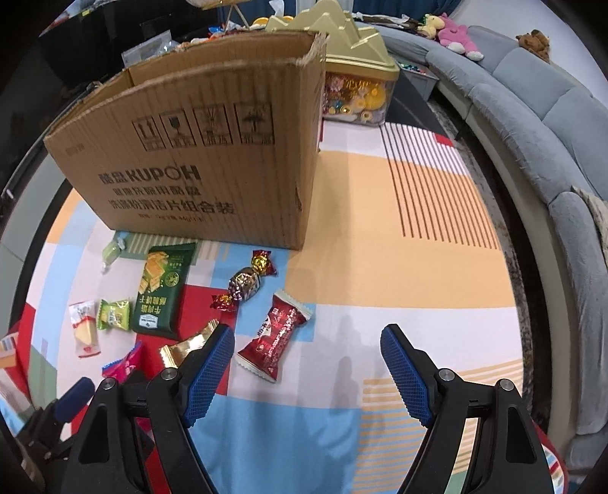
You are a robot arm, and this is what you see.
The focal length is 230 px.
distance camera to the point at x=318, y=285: 0.189 m
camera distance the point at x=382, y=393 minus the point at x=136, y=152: 0.051 m
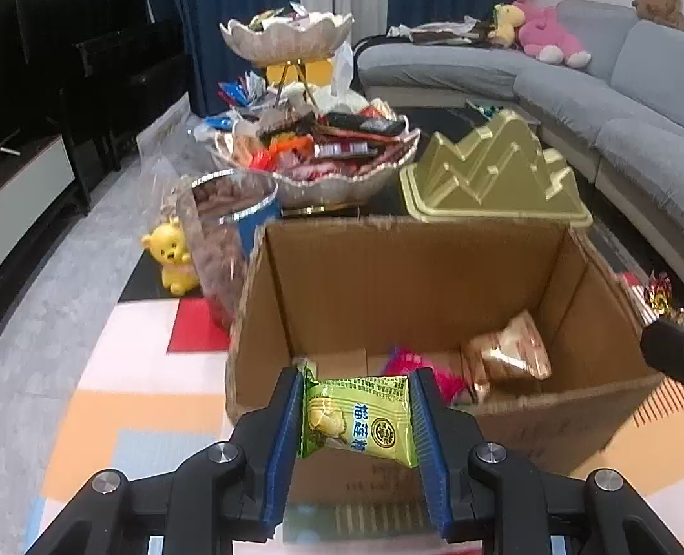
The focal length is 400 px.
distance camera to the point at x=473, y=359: 0.318 m
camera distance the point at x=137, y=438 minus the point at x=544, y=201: -0.056 m
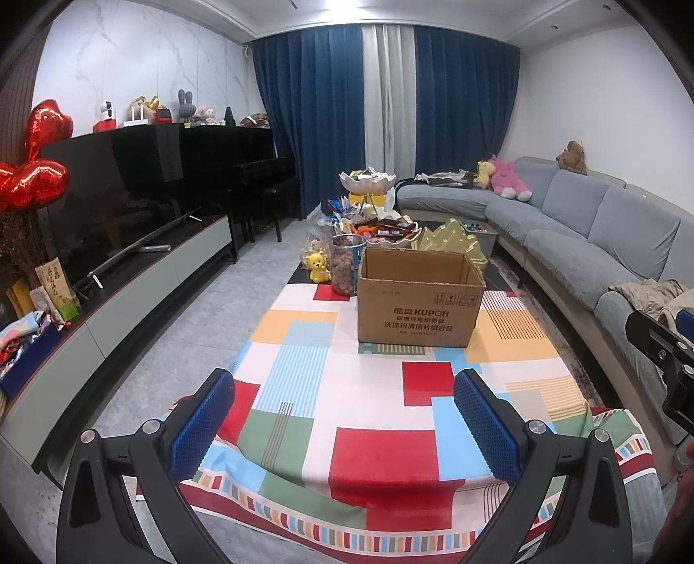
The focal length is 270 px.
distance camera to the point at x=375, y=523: 0.278 m
